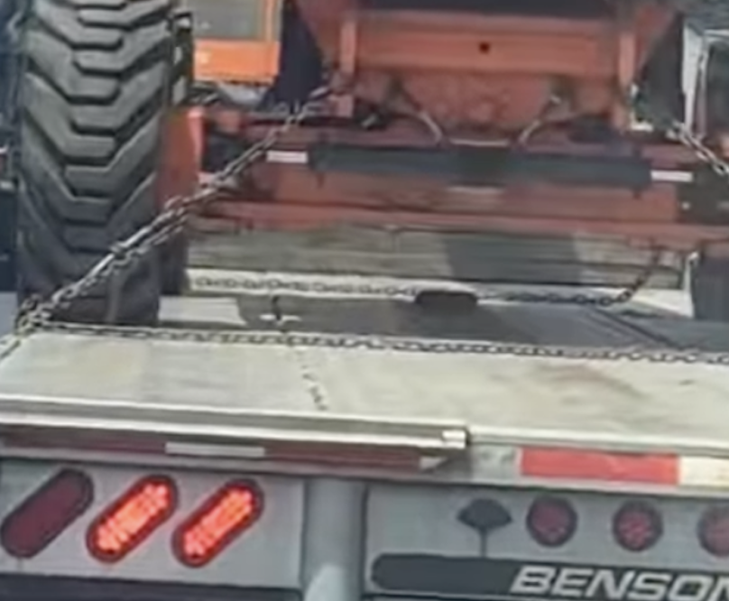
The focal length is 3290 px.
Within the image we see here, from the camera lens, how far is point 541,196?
978cm

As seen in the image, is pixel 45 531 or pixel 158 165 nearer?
pixel 45 531

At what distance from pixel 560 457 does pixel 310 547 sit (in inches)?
16.4

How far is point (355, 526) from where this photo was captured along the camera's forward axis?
16.9 feet

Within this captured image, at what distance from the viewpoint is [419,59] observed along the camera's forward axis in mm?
9837

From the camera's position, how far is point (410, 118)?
996 centimetres

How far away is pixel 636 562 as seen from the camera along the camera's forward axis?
5.17m

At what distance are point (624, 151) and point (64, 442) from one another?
4871 millimetres

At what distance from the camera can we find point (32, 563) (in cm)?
519

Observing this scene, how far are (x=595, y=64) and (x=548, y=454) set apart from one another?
4.91 metres

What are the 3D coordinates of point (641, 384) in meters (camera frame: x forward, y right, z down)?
(6.37, 0.54, 0.16)

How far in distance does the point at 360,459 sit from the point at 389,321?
17.5 feet

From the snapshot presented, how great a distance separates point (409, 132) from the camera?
9933 mm

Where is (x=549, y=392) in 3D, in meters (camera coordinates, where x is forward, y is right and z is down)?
(6.09, 0.34, 0.17)

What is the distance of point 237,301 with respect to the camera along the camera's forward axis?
1102 cm

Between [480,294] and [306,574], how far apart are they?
6.78 m

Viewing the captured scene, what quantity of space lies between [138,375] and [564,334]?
4807 millimetres

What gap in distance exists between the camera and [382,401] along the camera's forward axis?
5.69 metres

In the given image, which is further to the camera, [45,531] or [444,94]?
[444,94]

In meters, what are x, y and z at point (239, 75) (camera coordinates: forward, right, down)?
(16.72, -0.64, -1.15)
